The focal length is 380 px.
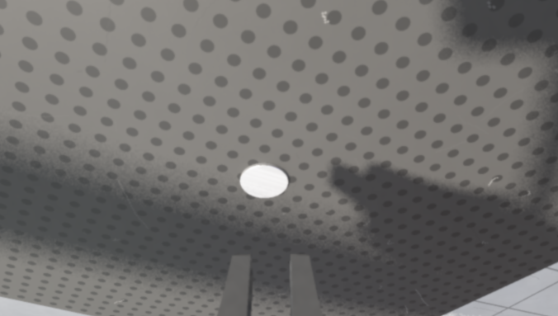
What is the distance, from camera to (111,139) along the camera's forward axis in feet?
0.528

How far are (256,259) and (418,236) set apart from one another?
96 millimetres

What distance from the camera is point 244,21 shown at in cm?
12.6

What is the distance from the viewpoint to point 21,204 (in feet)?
0.625

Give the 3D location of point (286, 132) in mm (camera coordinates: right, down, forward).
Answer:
(3, -11, 159)

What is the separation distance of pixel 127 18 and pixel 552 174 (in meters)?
0.195

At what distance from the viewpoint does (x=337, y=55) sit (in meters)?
0.135

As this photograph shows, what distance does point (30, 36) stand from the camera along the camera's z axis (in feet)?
0.422

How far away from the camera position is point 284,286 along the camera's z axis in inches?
9.98

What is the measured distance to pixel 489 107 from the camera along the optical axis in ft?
0.495

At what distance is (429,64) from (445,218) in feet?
0.324

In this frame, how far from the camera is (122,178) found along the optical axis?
0.584 ft

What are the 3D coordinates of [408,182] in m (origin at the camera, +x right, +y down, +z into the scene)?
(0.063, 0.012, 0.182)
